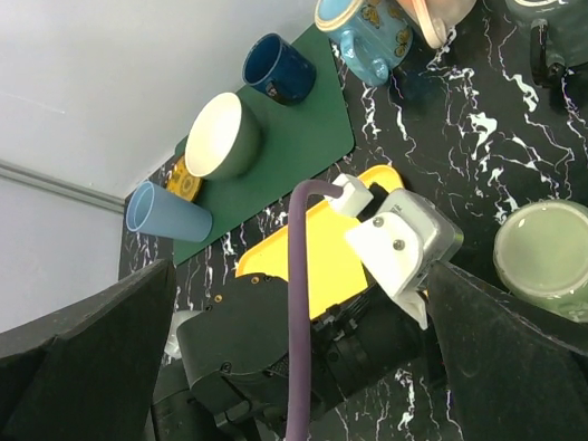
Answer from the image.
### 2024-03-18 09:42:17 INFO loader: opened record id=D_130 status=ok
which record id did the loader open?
D_130

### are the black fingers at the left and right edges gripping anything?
no, they look open and don't seem to be holding anything.

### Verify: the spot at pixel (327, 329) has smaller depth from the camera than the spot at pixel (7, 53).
yes

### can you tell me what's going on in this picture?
it's a robot's view of a black marbled surface with cups, bowls, a green mat and a yellow tray, with black and white robot parts and a purple cable in front.

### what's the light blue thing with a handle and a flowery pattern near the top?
it's a mug.

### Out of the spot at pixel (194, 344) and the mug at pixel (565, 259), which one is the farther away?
the mug at pixel (565, 259)

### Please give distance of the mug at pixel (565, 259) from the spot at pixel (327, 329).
about 7.1 inches

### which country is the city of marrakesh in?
marrakesh is in morocco.

